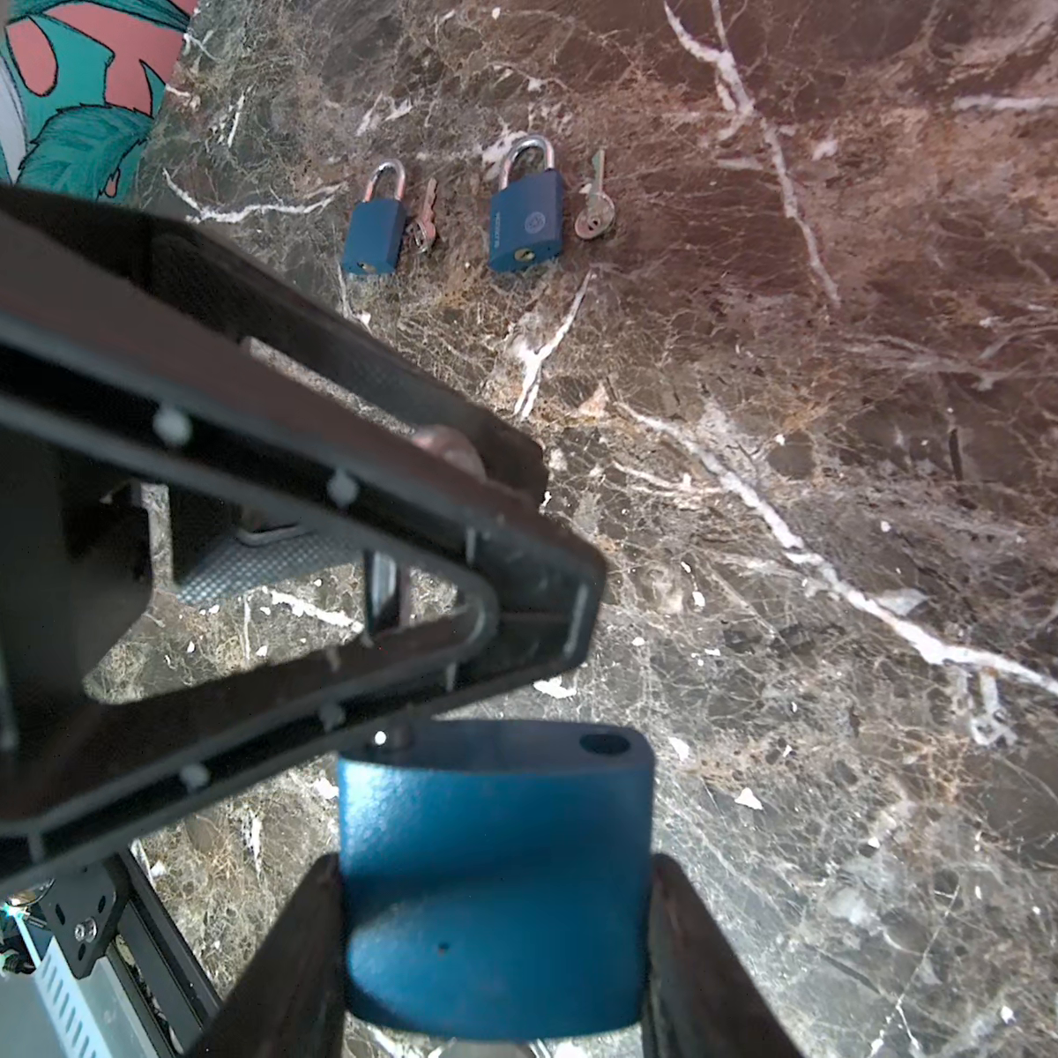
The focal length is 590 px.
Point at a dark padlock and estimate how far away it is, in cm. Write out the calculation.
Location: (525, 218)
Edges: (524, 267), (530, 135)
Apparent size = √((530 − 524)² + (267 − 135)²) = 132 px
Actual size ≈ 6.7 cm
Depth = focal length × actual size ÷ apparent size = 590 × 6.7 ÷ 132 = 29.9 cm
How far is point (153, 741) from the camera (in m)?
0.07
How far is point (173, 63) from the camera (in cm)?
56.7
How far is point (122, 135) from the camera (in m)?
0.56
